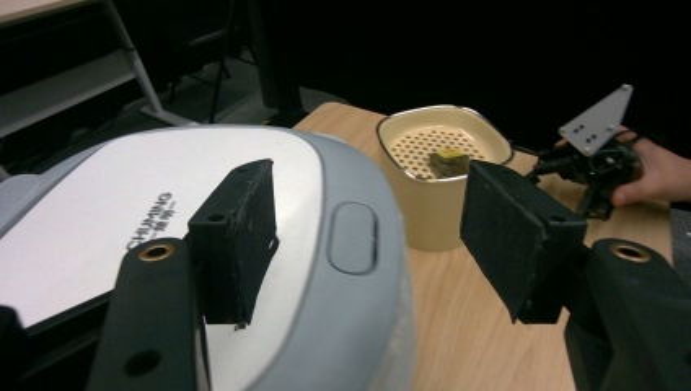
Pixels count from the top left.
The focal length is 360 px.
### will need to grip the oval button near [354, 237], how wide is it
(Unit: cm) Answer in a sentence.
The real width of the oval button near [354, 237] is roughly 2.0 cm.

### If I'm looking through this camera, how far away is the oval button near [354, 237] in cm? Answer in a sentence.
The camera depth at the oval button near [354, 237] is 15.7 cm.

